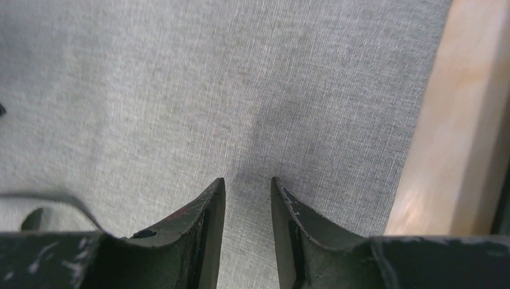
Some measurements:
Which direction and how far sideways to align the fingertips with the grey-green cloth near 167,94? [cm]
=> The lateral shift required before the jaws line up with the grey-green cloth near 167,94 is 5.2 cm to the left.
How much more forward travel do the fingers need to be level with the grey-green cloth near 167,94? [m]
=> The along-axis distance from the fingertips to the grey-green cloth near 167,94 works out to 0.052 m.
